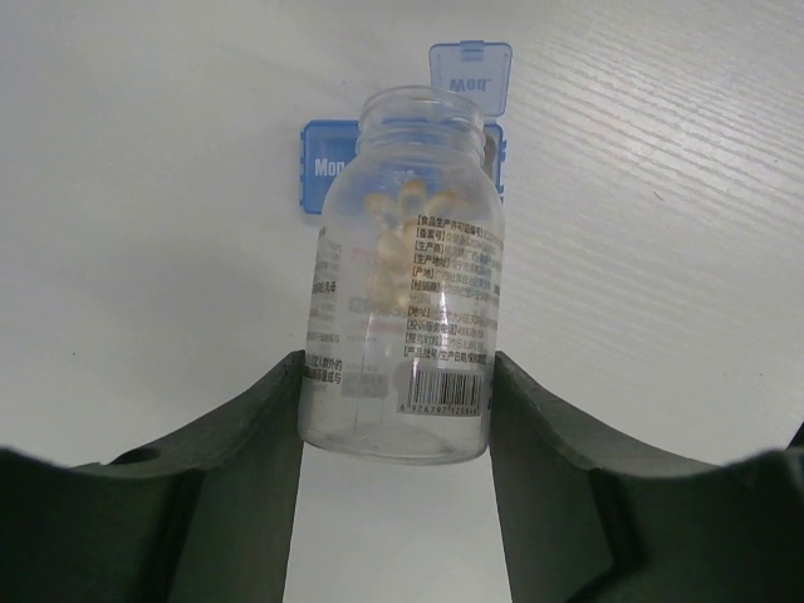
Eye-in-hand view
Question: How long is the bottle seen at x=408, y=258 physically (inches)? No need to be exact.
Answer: 4 in.

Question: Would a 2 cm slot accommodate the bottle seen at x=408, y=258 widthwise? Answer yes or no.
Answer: No.

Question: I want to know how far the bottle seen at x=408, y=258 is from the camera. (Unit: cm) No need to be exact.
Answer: 11 cm.

